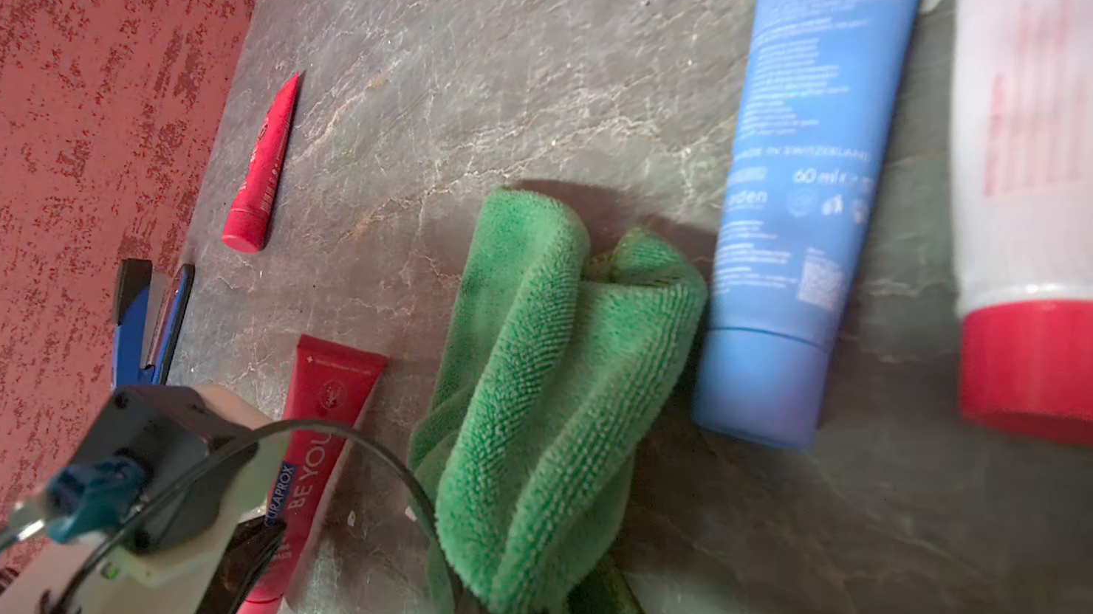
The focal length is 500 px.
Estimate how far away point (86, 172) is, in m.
0.563
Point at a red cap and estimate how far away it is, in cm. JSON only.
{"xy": [1072, 369], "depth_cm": 8.3}
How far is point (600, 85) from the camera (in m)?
0.204
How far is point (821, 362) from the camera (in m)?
0.116
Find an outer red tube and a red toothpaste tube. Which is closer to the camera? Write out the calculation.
Outer red tube: at (245, 227), depth ≈ 39.4 cm
Red toothpaste tube: at (334, 372), depth ≈ 24.1 cm
Compare the depths: 24.1 < 39.4
Closer: red toothpaste tube
